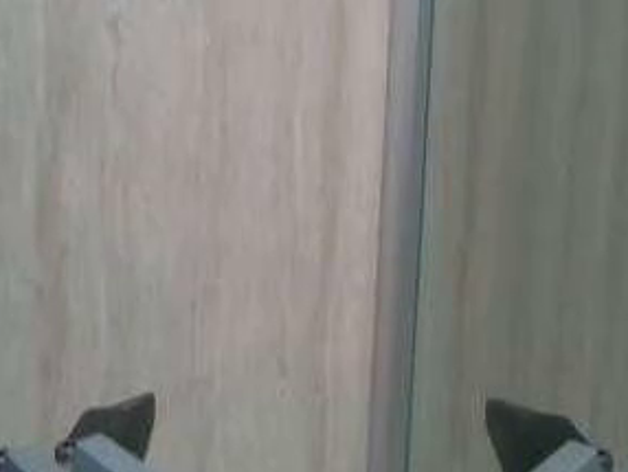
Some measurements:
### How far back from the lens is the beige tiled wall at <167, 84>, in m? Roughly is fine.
Its depth is about 0.67 m.

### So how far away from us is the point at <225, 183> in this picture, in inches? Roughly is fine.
Close to 28 in.

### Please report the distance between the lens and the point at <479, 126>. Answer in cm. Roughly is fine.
The point at <479, 126> sits about 78 cm away.

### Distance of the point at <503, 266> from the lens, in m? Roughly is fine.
It's about 0.76 m away.

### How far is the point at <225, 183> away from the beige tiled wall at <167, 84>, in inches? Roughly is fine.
About 4 in apart.

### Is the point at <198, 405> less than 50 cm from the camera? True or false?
false

